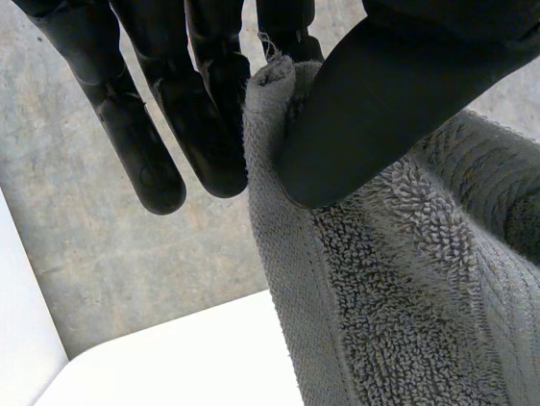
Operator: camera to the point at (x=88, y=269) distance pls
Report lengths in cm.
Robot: 59.2
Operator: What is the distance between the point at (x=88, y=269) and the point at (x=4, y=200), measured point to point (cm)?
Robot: 15.9
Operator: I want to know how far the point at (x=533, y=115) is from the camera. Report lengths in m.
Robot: 0.647
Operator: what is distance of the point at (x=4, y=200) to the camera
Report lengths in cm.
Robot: 55.4
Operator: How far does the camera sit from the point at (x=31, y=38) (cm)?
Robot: 54.5
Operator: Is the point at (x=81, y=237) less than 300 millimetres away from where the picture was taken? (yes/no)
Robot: no
